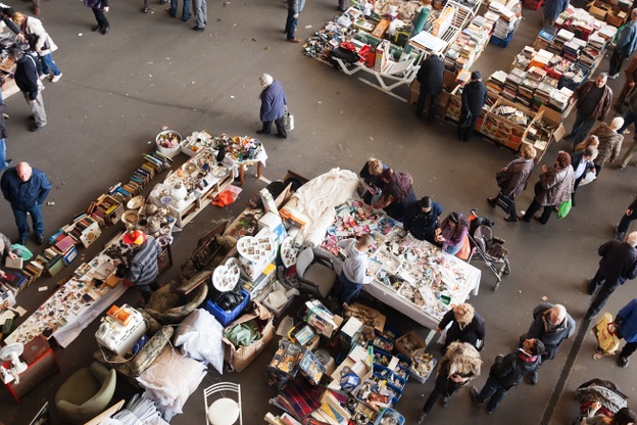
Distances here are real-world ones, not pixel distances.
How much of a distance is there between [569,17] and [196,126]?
8124 millimetres

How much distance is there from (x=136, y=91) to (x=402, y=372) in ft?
23.1

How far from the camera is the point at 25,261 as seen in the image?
9.59m

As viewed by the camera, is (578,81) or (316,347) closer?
(316,347)

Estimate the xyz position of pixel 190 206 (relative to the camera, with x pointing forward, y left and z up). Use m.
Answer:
(10.39, 1.96, 0.10)

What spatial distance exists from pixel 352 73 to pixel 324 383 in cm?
668

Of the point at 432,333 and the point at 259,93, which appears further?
the point at 259,93

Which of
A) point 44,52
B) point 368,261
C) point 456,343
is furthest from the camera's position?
point 44,52

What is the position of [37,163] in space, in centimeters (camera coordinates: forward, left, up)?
(1098, 451, 80)

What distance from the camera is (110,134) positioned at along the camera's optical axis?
37.6 ft

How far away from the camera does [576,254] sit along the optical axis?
1062 cm

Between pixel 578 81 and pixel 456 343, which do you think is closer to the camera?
pixel 456 343

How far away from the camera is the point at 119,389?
28.3 feet

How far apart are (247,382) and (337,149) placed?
4.51 metres

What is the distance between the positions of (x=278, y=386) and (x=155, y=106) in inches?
227

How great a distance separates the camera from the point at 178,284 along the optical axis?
29.9 ft

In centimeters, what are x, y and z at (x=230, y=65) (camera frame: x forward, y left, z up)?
(1294, 172, 286)

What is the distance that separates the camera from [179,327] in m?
8.46

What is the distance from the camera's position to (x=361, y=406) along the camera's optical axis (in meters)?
8.44

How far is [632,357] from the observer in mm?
9485

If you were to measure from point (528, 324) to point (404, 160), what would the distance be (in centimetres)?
360

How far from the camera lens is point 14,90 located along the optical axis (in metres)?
11.8

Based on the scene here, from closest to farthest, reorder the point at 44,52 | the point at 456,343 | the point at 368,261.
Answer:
the point at 456,343, the point at 368,261, the point at 44,52
